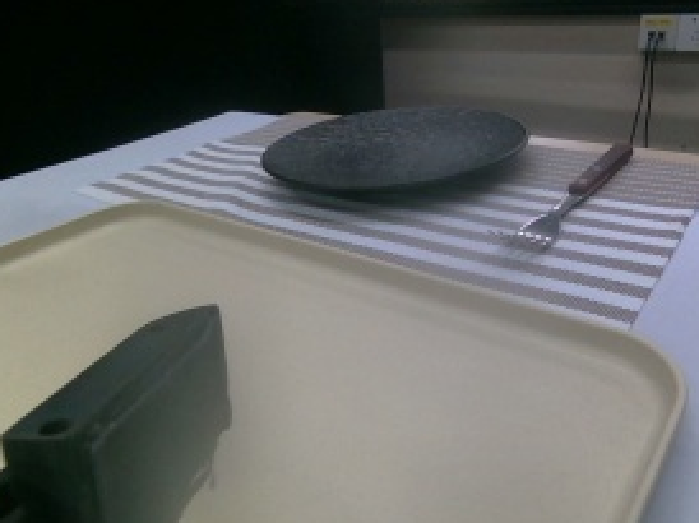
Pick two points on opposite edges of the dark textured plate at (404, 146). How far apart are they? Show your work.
True size: about 20.2 cm
Edge pixels: (261, 162), (528, 135)
Apparent size = sqrt((528 - 261)^2 + (162 - 135)^2) = 268 px
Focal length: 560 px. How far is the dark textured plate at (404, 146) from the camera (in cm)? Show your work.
Distance = focal length * true size / apparent size = 560 * 20.2 / 268 = 42.2 cm
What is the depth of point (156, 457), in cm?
6.7
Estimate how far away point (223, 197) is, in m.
0.413
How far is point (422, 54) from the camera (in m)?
1.665
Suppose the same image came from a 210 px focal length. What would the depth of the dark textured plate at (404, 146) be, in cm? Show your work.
Distance = focal length * true size / apparent size = 210 * 20.2 / 268 = 15.8 cm
